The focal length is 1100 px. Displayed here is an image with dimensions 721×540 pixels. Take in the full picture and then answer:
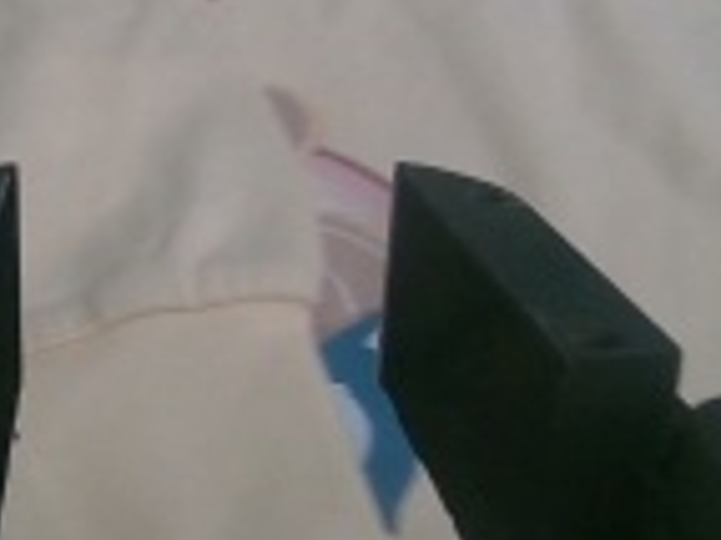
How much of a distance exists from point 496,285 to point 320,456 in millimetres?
116

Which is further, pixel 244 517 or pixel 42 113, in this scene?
pixel 42 113

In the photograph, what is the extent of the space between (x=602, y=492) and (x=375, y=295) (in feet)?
0.468

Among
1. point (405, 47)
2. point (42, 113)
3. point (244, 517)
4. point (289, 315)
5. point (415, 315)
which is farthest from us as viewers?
point (405, 47)

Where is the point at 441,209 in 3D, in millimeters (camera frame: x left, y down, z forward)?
(-6, -5, 97)

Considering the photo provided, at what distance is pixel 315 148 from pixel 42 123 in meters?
0.061

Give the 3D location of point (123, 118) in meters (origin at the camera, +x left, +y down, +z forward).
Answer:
(0.053, -0.034, 0.242)

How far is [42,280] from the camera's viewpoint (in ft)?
0.687

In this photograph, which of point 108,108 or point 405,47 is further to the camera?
point 405,47

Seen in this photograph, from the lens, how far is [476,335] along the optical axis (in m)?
0.090

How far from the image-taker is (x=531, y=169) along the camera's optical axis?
252 mm

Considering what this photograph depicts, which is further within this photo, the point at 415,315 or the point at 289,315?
the point at 289,315

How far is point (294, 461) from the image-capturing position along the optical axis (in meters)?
0.195

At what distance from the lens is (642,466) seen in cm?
8.0

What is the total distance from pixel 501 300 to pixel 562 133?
0.181 m

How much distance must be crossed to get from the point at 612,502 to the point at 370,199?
0.162 metres

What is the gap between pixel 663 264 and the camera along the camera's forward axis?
24.0 cm

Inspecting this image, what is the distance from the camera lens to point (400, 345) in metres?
0.108

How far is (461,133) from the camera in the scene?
0.256 m

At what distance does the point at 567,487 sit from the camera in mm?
80

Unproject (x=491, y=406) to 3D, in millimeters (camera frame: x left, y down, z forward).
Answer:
(-9, 10, 87)

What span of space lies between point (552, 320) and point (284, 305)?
0.456ft

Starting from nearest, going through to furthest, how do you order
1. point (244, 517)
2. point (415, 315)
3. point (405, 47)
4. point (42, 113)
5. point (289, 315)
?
point (415, 315), point (244, 517), point (289, 315), point (42, 113), point (405, 47)
